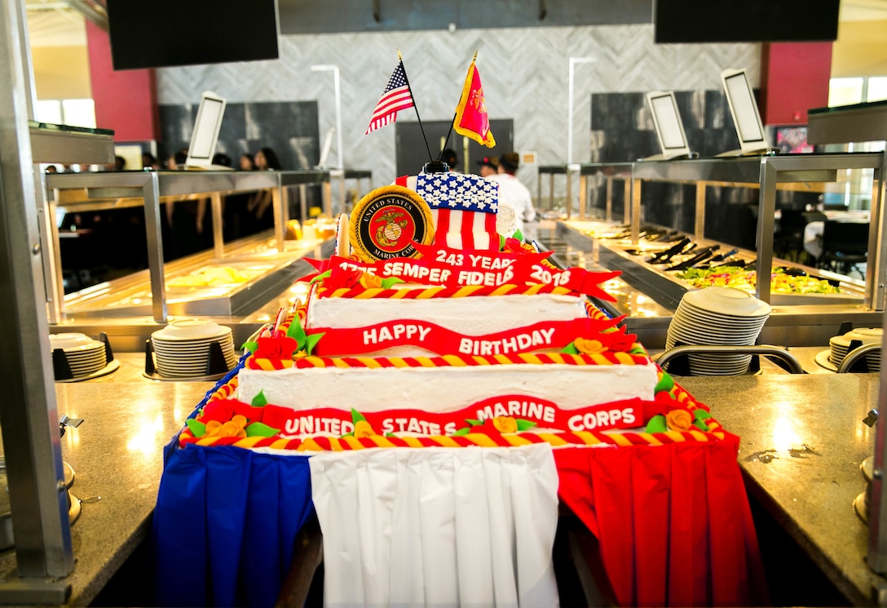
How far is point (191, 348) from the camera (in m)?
2.875
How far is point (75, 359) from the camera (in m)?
2.942
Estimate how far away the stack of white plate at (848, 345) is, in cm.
285.9
